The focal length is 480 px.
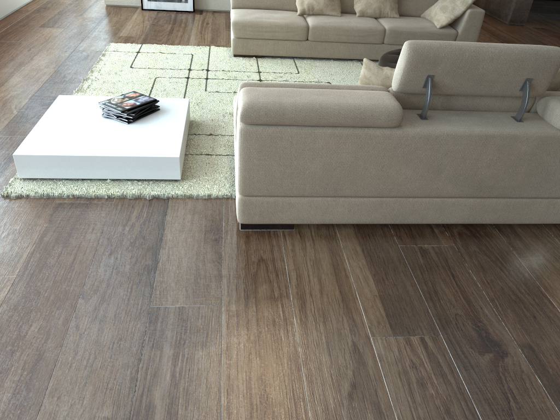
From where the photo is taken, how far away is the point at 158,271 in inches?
87.4

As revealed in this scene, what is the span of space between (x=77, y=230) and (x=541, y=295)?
2259mm

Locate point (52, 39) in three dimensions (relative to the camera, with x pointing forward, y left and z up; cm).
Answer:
(511, 240, 180)

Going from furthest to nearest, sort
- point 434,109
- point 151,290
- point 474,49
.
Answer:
point 434,109, point 474,49, point 151,290

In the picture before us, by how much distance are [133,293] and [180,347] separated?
37 cm

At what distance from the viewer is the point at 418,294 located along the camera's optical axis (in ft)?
7.22

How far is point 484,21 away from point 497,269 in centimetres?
622

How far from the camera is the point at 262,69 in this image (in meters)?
4.68

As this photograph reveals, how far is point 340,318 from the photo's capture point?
2.05 meters

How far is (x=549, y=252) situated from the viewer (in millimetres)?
2535

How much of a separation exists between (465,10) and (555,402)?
4256mm

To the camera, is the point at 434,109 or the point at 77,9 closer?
the point at 434,109

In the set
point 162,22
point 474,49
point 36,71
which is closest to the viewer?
point 474,49

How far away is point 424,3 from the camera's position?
5344 millimetres

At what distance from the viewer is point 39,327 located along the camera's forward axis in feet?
6.25

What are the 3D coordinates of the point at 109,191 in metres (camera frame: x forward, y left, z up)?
(2.71, 0.95, 0.10)

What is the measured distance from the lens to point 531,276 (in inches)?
93.0

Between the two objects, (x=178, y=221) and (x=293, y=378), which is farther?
(x=178, y=221)

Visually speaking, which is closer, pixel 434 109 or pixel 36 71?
pixel 434 109

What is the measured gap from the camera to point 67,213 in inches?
100

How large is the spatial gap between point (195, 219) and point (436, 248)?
1.27 meters

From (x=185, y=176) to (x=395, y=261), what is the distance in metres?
1.32

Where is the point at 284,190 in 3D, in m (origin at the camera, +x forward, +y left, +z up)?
(2.39, -0.02, 0.10)
